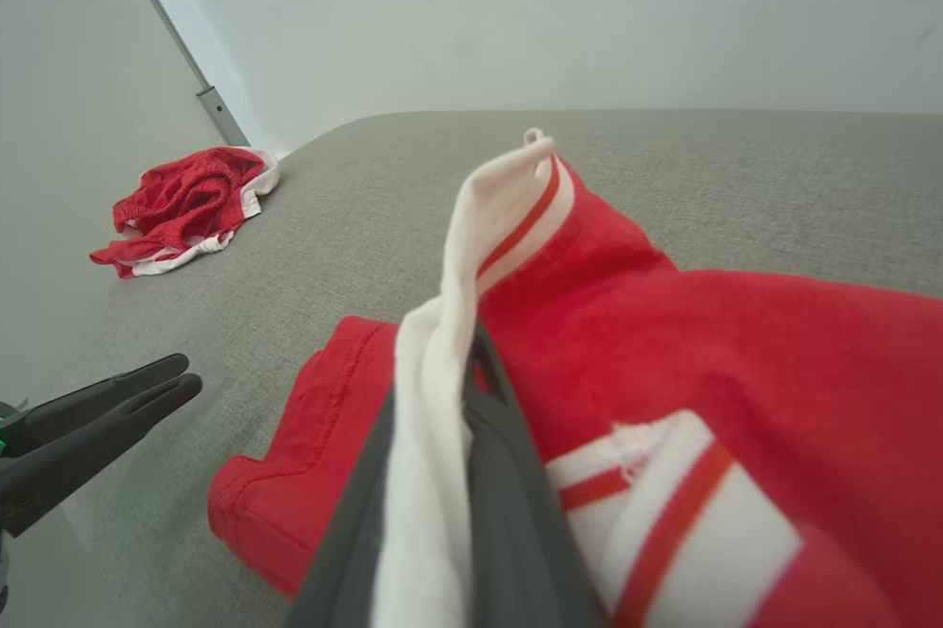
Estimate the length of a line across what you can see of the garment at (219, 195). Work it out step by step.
True span ≈ 14.7 cm
Endpoints: (123, 234), (278, 172)
Apparent span = sqrt((278 - 123)^2 + (234 - 172)^2) = 167 px
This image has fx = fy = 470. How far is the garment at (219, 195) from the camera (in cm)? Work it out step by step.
Depth = focal length * true span / apparent span = 470 * 14.7 / 167 = 41.4 cm
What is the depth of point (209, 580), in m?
0.194
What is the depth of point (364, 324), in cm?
23.1
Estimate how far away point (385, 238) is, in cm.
31.1
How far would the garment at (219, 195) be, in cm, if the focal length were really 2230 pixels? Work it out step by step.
Depth = focal length * true span / apparent span = 2230 * 14.7 / 167 = 196.3 cm
